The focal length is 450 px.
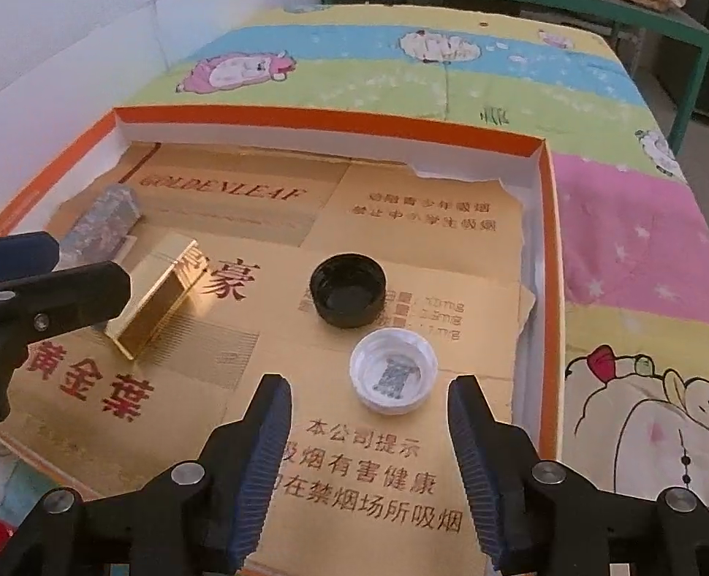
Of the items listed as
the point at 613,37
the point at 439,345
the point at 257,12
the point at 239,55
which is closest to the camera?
the point at 439,345

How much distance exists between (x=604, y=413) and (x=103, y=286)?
0.19 m

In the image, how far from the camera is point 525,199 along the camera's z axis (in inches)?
8.81

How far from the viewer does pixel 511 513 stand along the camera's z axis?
0.07 metres

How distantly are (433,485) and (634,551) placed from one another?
8.5cm

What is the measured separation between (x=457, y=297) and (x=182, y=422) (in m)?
0.12

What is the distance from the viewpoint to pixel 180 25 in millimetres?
438

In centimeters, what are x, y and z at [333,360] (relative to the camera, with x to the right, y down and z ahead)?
(-0.8, 2.8, 17.3)

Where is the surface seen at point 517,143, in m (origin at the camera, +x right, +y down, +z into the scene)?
(0.089, -0.079, 0.227)

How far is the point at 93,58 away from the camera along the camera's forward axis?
33.7 cm

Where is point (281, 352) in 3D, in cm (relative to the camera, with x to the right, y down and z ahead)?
(-2.9, 2.6, 17.6)

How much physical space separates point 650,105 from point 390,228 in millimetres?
1856

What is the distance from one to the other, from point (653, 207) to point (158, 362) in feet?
0.94

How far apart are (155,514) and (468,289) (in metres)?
0.15

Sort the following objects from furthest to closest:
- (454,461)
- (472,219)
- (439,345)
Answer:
(472,219), (439,345), (454,461)

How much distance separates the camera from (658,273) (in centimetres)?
19.8

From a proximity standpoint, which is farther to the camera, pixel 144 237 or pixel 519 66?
pixel 519 66

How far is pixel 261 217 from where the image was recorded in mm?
230

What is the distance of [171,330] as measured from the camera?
0.612ft

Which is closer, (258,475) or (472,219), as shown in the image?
(258,475)

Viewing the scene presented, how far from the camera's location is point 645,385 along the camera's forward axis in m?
0.16

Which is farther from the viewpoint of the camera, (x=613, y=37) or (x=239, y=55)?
(x=613, y=37)

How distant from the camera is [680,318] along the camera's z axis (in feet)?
0.59
